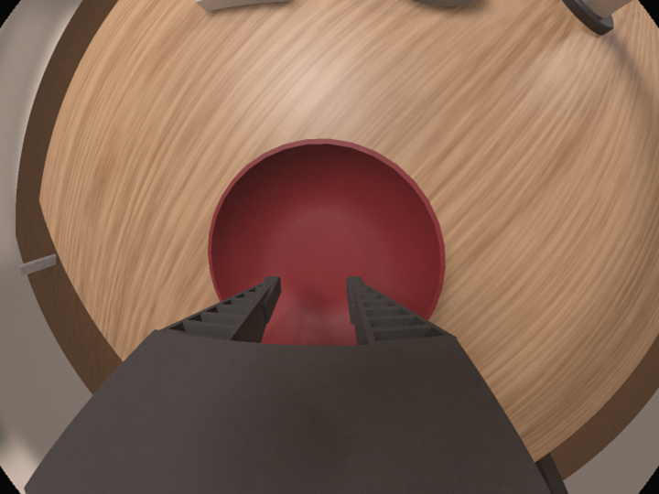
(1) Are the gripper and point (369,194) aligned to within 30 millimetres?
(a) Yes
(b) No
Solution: (b)
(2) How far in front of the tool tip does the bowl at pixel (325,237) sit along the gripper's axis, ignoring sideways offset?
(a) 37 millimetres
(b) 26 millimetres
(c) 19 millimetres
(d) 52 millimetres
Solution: (a)
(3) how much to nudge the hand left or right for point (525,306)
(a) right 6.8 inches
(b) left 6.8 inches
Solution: (a)
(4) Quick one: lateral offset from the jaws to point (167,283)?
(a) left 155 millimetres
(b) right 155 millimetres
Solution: (a)
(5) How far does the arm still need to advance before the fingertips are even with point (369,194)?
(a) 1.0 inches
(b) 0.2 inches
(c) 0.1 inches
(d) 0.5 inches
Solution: (a)
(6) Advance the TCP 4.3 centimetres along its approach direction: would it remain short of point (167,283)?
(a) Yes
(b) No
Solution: (a)
